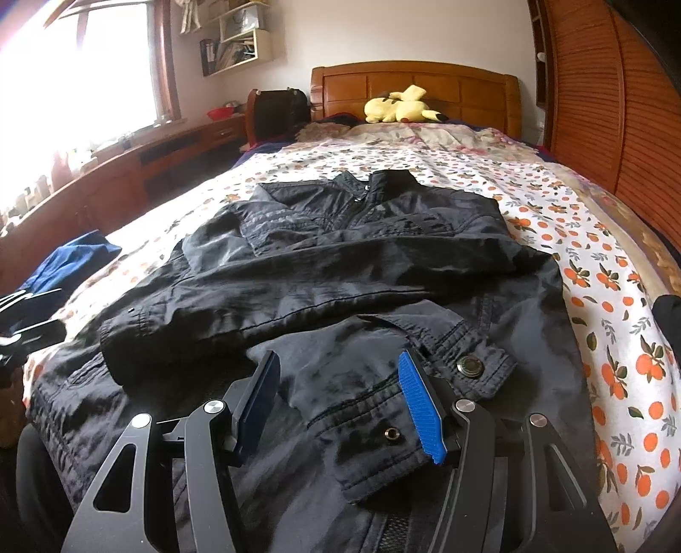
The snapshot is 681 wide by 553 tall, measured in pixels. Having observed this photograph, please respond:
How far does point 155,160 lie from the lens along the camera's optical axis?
1021 millimetres

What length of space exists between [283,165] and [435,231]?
59.4cm

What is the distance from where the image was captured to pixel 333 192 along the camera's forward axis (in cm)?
48.4

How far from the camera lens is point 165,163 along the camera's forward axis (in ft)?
3.564

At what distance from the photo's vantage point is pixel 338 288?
0.729 ft

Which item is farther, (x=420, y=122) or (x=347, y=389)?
(x=420, y=122)

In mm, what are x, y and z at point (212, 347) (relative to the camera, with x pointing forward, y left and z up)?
(180, 98, -44)

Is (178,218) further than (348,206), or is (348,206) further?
(178,218)

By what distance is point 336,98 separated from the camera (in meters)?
1.511

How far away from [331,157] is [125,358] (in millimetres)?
867

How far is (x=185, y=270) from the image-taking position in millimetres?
327

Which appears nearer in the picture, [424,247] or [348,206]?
[424,247]

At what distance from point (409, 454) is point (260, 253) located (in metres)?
0.282

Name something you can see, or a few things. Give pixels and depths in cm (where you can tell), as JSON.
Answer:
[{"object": "snap cuff", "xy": [468, 365], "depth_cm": 14.6}, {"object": "orange-print bedsheet", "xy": [596, 272]}]

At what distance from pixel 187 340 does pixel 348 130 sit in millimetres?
1570

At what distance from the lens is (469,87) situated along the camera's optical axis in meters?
1.191

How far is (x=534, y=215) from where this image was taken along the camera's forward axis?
381 mm

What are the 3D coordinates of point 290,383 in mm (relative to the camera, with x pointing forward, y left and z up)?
(145, 29, -55)
